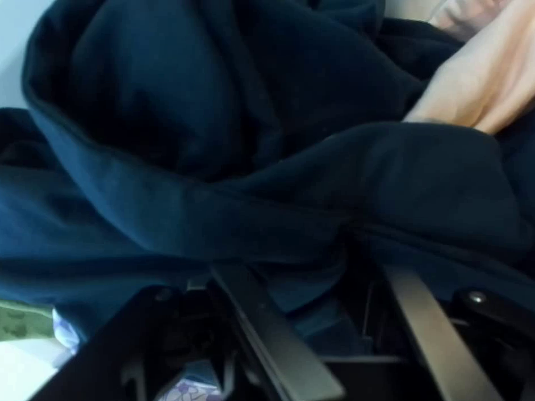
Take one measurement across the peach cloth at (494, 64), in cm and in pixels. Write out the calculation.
Real span ≈ 3.8 cm
Endpoints: (471, 39), (531, 104)
Span in pixels = √((531 - 471)² + (104 - 39)²) = 88 px
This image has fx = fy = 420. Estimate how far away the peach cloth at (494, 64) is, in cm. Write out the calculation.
Depth = focal length × real span / span in pixels = 420 × 3.8 / 88 = 18.1 cm
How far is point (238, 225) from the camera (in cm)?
11.8
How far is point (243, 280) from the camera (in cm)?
11.3
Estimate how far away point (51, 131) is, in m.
0.120
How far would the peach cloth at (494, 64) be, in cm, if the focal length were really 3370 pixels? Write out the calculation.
Depth = focal length × real span / span in pixels = 3370 × 3.8 / 88 = 145.5 cm
